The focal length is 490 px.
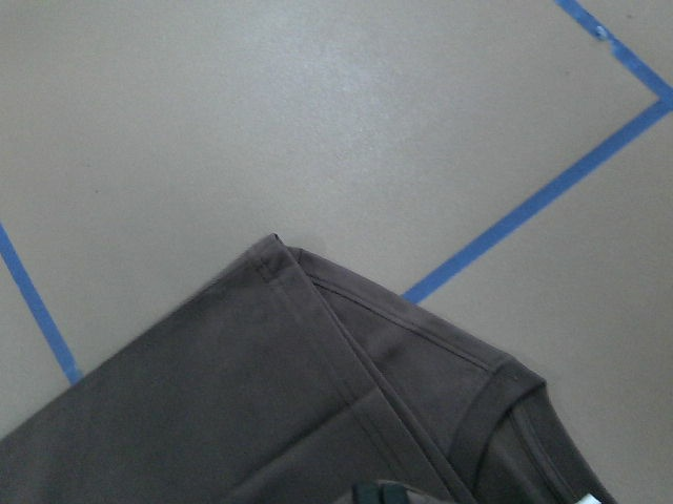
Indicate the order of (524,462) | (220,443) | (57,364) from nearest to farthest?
(524,462)
(220,443)
(57,364)

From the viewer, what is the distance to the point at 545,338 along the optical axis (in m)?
0.272

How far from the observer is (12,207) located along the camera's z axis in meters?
0.340

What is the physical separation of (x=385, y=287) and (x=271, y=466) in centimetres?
12.1

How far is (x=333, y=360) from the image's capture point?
0.284 meters

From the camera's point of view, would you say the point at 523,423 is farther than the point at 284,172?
No

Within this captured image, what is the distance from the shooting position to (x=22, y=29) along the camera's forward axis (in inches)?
14.73

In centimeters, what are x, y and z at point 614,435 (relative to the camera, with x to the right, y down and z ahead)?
(14.6, 9.8, 25.6)

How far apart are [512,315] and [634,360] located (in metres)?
0.067

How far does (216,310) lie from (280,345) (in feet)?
0.154

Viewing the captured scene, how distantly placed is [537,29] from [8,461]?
1.415 feet

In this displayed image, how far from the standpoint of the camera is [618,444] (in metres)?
0.255

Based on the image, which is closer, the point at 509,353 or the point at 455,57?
the point at 509,353

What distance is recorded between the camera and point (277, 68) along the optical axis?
13.20 inches

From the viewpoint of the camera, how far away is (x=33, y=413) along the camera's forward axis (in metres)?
0.304

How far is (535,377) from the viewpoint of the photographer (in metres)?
0.267

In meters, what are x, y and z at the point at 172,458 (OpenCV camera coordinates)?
(-0.096, 0.122, 0.284)

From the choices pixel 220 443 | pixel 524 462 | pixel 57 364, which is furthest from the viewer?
pixel 57 364

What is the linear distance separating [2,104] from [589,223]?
41.4 cm

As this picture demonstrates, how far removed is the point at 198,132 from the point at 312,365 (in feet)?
0.575

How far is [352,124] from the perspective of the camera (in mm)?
318

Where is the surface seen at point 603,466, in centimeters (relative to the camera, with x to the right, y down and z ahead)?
(13.9, 11.3, 25.3)

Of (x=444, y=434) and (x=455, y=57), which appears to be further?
(x=455, y=57)
